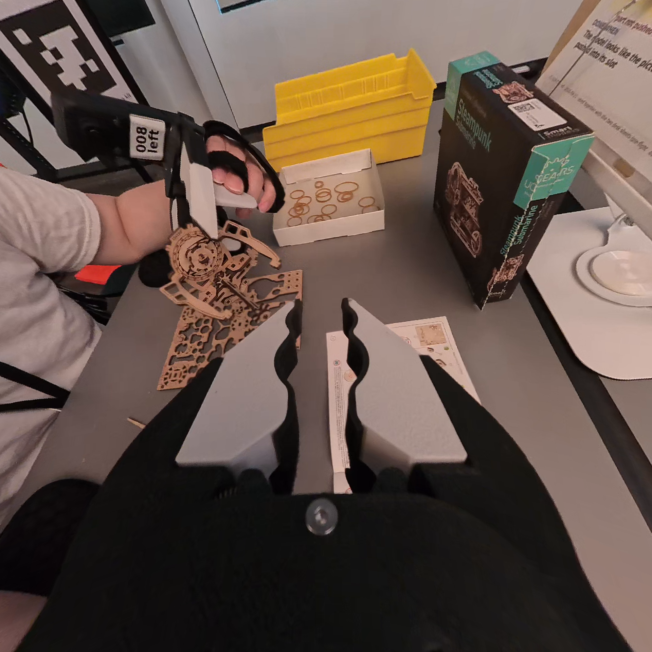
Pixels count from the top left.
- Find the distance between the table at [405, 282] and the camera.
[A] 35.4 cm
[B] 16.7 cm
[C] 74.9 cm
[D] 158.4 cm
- [A]
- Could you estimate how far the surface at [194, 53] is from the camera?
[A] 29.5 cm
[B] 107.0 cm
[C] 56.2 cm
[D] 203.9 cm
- [D]
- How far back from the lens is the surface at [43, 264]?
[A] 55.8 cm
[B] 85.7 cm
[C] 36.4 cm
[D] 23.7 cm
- [C]
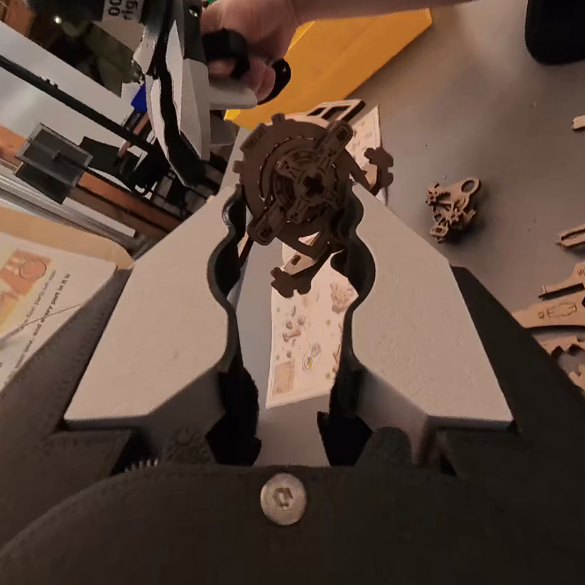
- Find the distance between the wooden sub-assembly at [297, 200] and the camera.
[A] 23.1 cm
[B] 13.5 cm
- [B]
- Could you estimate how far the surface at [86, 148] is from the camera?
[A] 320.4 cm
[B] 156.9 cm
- [A]
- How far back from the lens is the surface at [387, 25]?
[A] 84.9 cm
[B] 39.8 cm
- [B]
